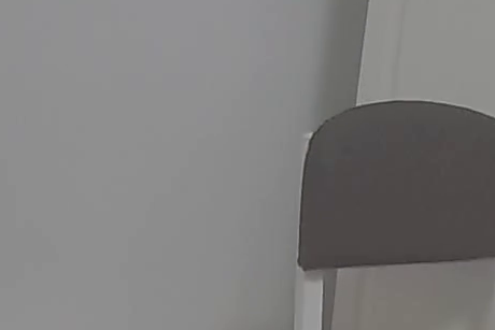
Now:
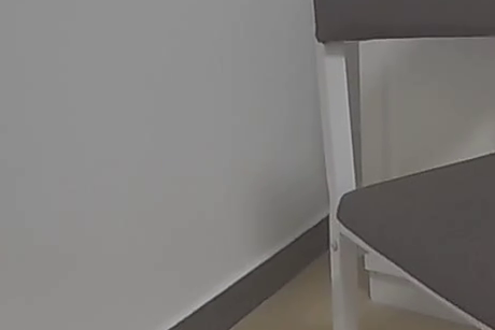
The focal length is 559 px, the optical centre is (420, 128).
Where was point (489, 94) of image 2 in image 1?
[462, 299]
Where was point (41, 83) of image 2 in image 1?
[30, 242]
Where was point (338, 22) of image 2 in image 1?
[320, 251]
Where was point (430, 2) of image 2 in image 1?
[412, 235]
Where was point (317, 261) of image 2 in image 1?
out of view
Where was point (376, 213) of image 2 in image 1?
out of view
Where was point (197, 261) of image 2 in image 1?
out of view
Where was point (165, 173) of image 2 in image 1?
out of view
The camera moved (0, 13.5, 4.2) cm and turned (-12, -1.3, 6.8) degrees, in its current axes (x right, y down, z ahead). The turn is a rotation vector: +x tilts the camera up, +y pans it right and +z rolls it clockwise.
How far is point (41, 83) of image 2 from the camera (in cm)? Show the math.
Same point in image 1: (30, 242)
Lens distortion: too large to triangulate
Depth by eye ≈ 65.9 cm
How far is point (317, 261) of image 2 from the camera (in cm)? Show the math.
Same point in image 1: out of view, so can't triangulate
Depth by eye ≈ 134.0 cm
